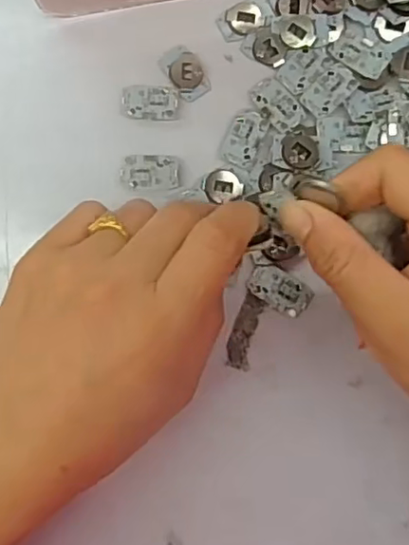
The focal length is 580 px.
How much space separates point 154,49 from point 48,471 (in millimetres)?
207

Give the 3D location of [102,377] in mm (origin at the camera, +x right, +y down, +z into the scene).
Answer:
(-36, 35, 214)

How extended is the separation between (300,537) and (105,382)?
162 mm

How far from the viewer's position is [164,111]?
0.979 feet

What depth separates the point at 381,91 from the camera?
30.3cm

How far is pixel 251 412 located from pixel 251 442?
0.014 metres

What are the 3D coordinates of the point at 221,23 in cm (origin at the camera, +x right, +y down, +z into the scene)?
(1.0, -13.6, 30.0)

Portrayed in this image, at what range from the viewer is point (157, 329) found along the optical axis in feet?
0.697

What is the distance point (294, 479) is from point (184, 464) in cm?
5.4

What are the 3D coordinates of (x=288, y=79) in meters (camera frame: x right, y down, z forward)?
(0.045, -0.103, 0.301)

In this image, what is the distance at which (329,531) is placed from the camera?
32.4 cm

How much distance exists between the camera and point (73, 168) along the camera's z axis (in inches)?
11.81

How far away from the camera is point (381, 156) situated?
228 mm

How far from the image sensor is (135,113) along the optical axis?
0.978 feet

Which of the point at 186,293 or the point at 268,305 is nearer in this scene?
the point at 186,293

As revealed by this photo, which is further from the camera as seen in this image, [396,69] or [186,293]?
[396,69]

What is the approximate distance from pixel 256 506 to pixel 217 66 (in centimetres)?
22.3

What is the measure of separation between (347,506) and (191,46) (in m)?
0.244

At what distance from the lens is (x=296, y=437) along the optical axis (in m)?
0.318

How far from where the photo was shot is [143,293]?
0.700ft
